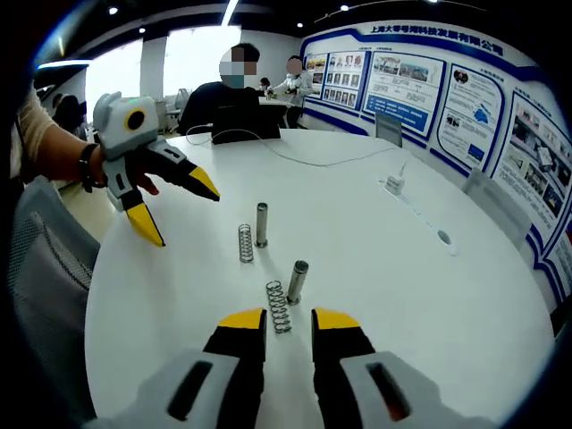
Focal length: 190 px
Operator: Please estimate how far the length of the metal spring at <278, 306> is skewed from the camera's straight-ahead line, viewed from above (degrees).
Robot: 16 degrees
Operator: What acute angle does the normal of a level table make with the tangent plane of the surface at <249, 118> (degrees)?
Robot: 21 degrees
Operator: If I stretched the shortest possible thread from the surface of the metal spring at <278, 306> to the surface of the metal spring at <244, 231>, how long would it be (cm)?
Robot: 3 cm
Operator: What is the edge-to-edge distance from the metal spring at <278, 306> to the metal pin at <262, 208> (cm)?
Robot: 5 cm
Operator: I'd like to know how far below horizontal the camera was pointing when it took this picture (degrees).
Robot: 38 degrees
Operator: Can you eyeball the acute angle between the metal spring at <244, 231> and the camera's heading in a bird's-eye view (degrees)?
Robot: 14 degrees
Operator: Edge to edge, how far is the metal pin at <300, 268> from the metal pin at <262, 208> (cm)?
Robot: 7 cm
